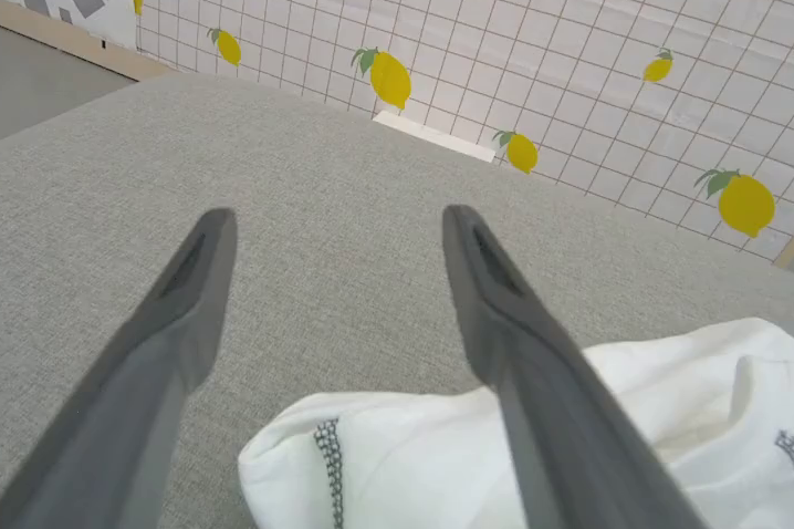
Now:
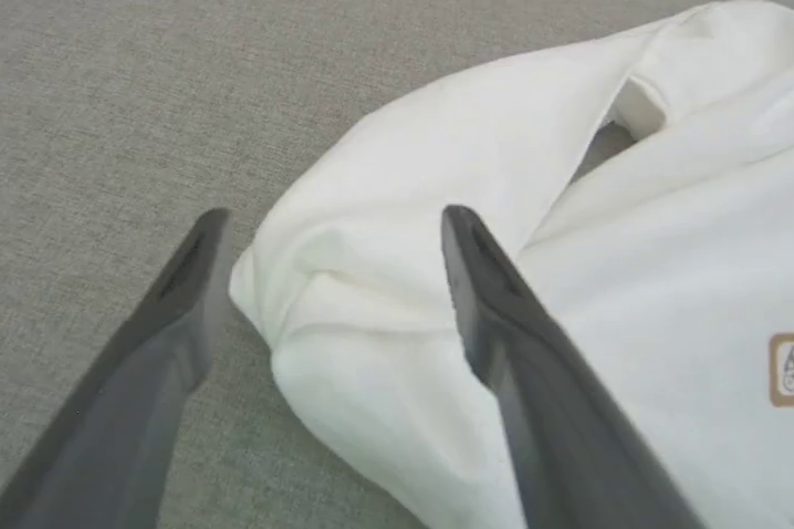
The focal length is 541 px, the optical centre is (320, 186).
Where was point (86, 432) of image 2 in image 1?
on the gripper
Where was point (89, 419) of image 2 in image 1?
on the gripper
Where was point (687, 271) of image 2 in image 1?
out of view
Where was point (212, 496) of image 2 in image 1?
out of view
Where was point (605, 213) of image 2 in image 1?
out of view
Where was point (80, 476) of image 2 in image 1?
on the gripper
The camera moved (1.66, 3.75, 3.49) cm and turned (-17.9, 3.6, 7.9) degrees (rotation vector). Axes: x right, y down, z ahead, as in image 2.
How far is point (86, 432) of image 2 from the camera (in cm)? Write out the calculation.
Match in image 1: it moves with the camera, so can't triangulate
Estimated depth ≈ 6.4 cm
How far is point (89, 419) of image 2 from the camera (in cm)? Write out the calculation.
Match in image 1: it moves with the camera, so can't triangulate
Estimated depth ≈ 6.5 cm
